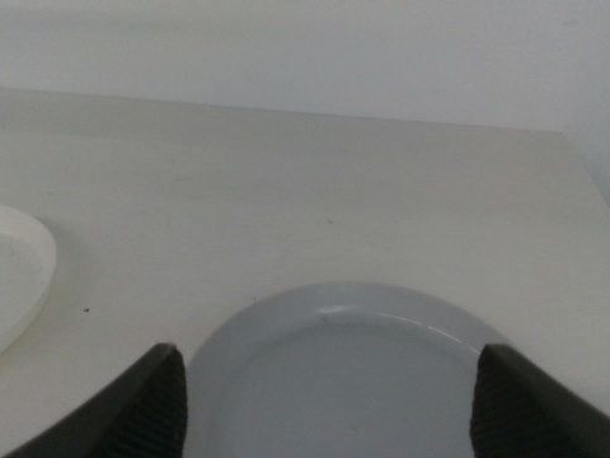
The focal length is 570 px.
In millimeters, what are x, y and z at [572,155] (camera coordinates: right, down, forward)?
(262, -72, 571)

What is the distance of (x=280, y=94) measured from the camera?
630mm

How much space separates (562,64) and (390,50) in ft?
0.56

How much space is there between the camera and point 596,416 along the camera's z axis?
3.47 inches

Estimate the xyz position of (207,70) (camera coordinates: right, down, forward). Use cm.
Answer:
(-10.6, -17.2, 62.5)

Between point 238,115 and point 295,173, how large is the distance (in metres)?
0.15

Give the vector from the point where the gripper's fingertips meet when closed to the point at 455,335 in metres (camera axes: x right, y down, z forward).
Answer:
(0.080, 0.028, 0.210)

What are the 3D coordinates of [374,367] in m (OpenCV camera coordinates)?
(0.038, 0.075, 0.312)

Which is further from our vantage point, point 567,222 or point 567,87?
point 567,87

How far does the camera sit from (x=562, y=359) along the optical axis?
33.0cm

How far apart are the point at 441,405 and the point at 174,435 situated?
0.21m

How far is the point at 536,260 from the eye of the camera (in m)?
0.41

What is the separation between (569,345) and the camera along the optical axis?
340mm

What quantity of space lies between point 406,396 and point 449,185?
0.838 feet

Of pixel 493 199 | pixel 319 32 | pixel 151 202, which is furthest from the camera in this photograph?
pixel 319 32

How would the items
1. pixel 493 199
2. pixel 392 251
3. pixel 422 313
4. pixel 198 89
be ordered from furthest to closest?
pixel 198 89
pixel 493 199
pixel 392 251
pixel 422 313

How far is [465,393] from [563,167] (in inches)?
12.92

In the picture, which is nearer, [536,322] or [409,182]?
[536,322]

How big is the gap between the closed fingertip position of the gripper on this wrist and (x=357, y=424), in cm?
17.4

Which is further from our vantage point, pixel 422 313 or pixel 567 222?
pixel 567 222

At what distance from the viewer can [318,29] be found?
0.59 m

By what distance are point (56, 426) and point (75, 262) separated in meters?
0.33

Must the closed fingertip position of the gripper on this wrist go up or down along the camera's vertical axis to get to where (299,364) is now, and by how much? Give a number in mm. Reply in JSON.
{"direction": "down", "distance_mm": 41}

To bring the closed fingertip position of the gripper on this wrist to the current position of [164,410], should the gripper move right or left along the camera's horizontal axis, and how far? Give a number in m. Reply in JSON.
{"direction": "left", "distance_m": 0.030}

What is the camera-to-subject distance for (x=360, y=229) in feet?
1.44

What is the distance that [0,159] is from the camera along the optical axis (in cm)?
51.1

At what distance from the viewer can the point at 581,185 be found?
51.7cm
